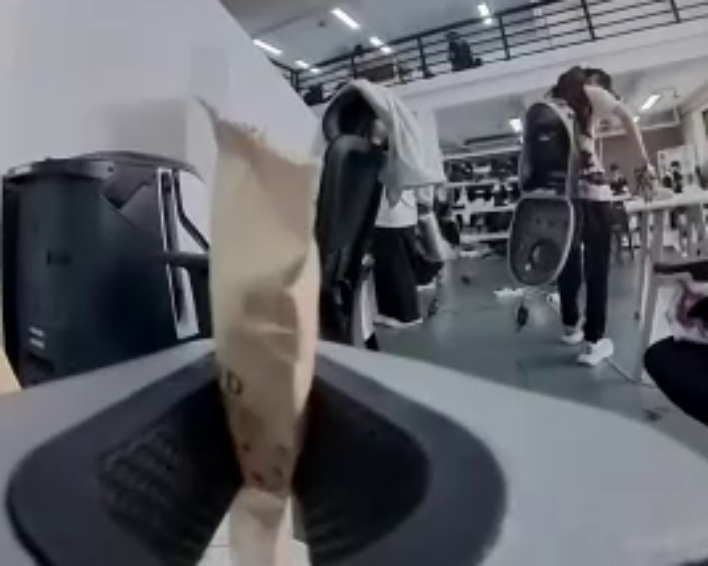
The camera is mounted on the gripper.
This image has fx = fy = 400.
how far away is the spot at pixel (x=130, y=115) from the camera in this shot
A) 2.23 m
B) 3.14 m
A
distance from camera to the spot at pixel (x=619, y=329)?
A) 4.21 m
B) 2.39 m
B
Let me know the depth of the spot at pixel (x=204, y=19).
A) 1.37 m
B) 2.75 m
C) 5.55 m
B
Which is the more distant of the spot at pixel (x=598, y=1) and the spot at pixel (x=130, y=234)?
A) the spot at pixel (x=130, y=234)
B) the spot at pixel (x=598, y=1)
B
